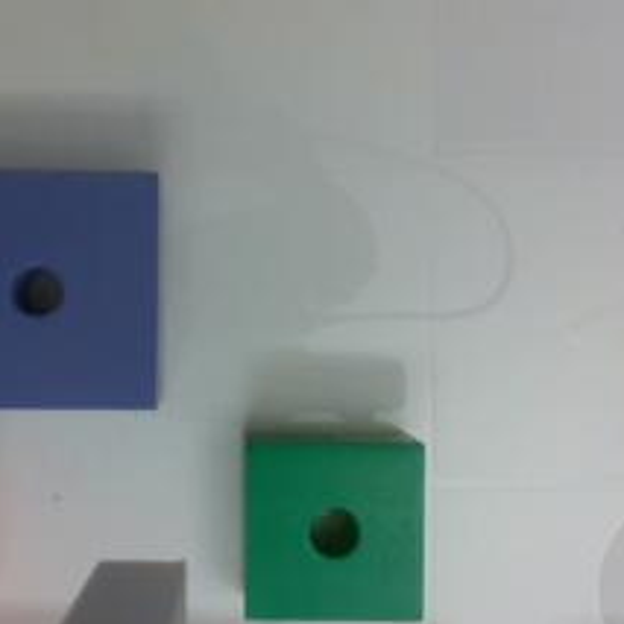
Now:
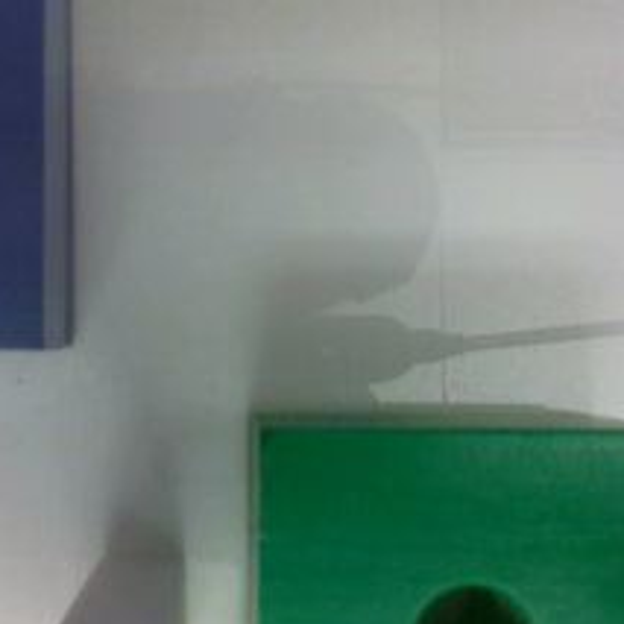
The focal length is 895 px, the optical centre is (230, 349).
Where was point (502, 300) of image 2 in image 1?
[363, 377]
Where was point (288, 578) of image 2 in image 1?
[258, 504]
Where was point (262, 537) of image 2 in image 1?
[247, 487]
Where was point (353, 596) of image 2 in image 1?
[284, 511]
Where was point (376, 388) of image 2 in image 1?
[303, 419]
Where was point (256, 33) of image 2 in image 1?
[247, 253]
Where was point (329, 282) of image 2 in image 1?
[281, 369]
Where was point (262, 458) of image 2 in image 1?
[247, 454]
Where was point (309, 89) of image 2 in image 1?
[272, 279]
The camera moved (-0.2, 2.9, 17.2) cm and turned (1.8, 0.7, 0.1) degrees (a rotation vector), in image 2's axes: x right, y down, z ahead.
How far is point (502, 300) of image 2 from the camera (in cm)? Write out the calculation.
Same point in image 1: (363, 377)
Lens distortion: small
Without the rotation = (363, 377) rotated by (-1.8, -0.7, -0.1) degrees = (352, 405)
Shift in x = 352 − 502 = -150 px
Pixels from centre = 352 − 230 = 122 px
Depth = (focal length × move right − pixels from centre × move ahead) / shift = (895 × (-0.2) − 122 × 17.2) / (-150) = (-179 − 2098.4) / (-150) = -2277.4 / (-150) = 15.2 cm
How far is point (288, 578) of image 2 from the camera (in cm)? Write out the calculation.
Same point in image 1: (258, 504)
Lens distortion: small
Without the rotation = (258, 504) rotated by (-1.8, -0.7, -0.1) degrees = (247, 533)
Shift in y = 533 − 578 = -45 px
Pixels from centre = 533 − 349 = 184 px
Depth = (focal length × move down − pixels from centre × move ahead) / shift = (895 × 2.9 − 184 × 17.2) / (-45) = (2595.5 − 3164.8) / (-45) = -569.3 / (-45) = 12.7 cm
